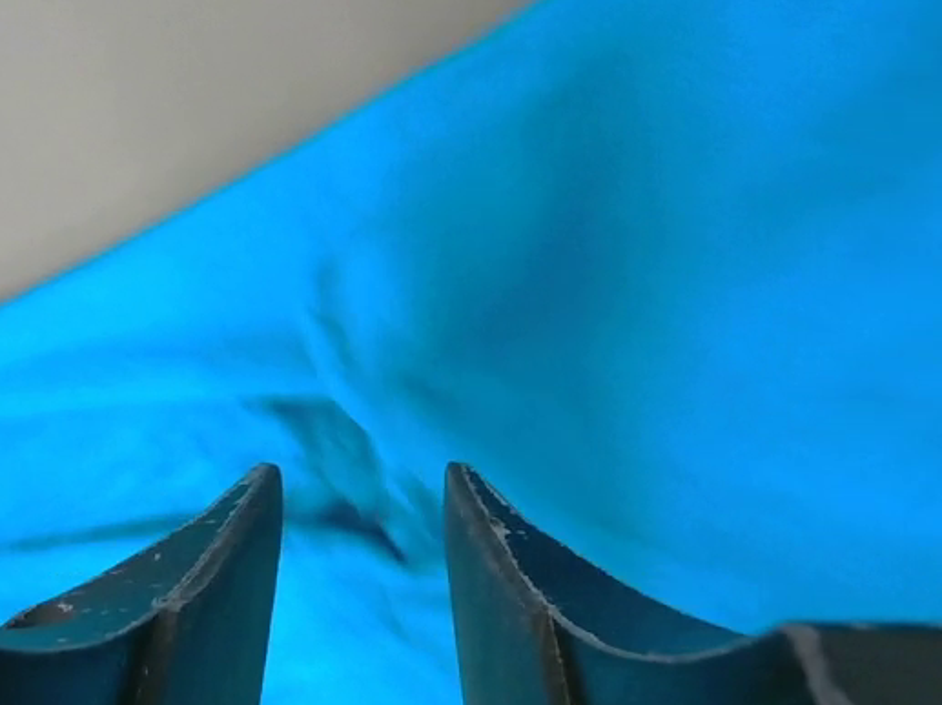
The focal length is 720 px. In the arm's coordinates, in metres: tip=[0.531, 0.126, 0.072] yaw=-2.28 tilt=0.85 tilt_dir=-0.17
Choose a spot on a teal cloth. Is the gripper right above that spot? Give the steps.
Teal cloth: at (616, 301)
Where the gripper would land: (445, 431)
Offset right in the picture: about 0.041 m
Offset up in the picture: about 0.035 m
Picture right, in the arm's axes = (cos(yaw), sin(yaw)) = (cos(-2.28), sin(-2.28)) = (-0.651, -0.759)
Picture up, in the arm's axes = (-sin(yaw), cos(yaw)) = (0.759, -0.651)
Move = offset right * picture right + offset up * picture up = 0.041 * (-0.651, -0.759) + 0.035 * (0.759, -0.651) = (0.000, -0.054) m
Target = tip + move = (0.531, 0.126) + (0.000, -0.054) = (0.531, 0.072) m
Length of the move = sqrt(0.000^2 + (-0.054)^2) = 0.054 m
Lined up (within 0.02 m)? 0.054 >= 0.02, so no
